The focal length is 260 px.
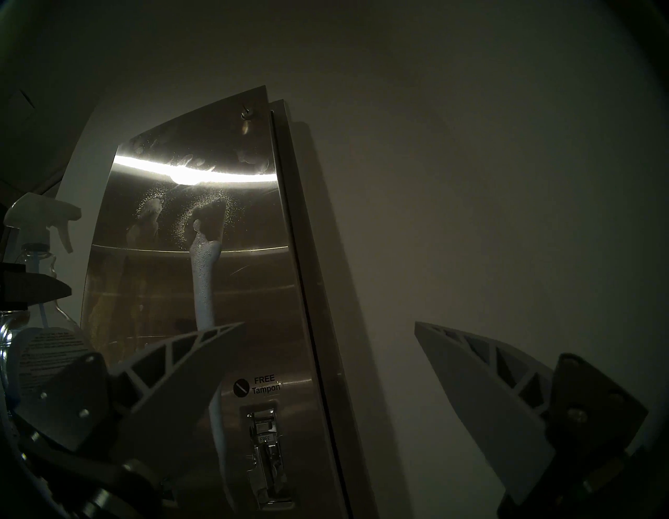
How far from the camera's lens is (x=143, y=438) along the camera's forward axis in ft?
0.18

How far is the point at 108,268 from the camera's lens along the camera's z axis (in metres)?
0.30

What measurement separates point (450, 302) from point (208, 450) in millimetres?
287

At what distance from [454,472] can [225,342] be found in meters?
0.27

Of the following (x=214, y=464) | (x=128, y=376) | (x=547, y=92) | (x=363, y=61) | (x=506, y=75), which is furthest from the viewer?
(x=363, y=61)

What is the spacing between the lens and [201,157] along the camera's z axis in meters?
0.35

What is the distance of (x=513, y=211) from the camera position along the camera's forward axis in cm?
31.3

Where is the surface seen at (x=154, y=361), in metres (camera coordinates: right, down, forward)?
(-0.055, 0.033, 0.072)

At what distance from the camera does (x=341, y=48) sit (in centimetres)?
52.1

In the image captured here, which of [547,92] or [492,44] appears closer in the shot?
[547,92]

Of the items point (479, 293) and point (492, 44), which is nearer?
point (479, 293)

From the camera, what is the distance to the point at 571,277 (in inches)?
10.51

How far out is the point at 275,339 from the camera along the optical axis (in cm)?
23.4

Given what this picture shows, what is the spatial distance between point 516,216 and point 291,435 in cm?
36.3

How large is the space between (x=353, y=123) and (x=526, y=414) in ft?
1.47

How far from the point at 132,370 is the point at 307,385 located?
0.17 m

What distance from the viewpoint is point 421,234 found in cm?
31.8

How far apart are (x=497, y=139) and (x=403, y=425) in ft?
1.38

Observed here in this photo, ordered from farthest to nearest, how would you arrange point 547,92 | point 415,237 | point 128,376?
1. point 547,92
2. point 415,237
3. point 128,376

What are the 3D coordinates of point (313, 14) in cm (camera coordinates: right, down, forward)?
(-4.8, -71.4, 63.5)

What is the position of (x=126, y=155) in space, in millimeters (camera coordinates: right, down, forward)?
(-357, -178, 390)

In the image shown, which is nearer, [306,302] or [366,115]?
[306,302]

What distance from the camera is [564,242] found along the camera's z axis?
0.931ft
